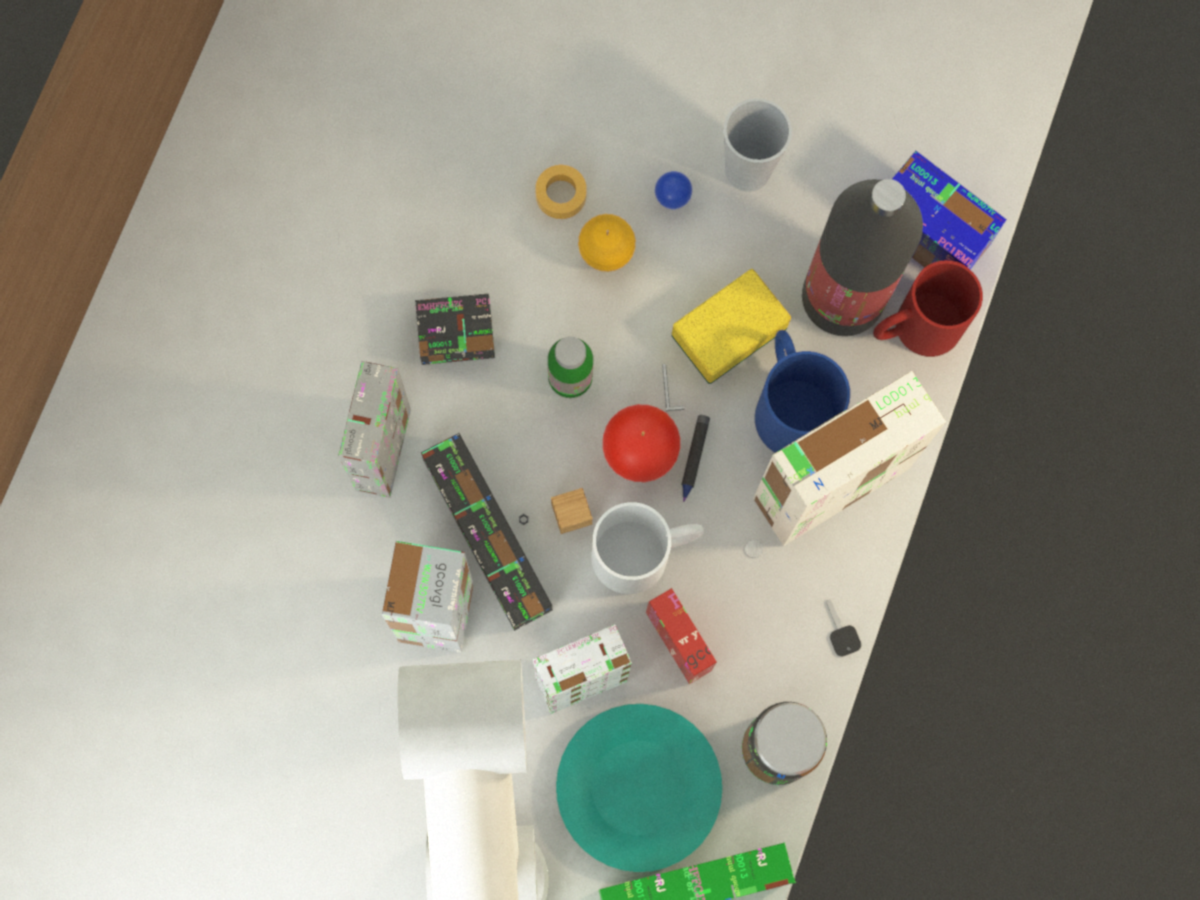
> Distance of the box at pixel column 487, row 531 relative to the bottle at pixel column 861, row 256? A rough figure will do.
46 cm
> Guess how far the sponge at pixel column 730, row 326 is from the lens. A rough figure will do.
211 cm
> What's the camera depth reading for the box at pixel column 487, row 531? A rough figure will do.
206 cm
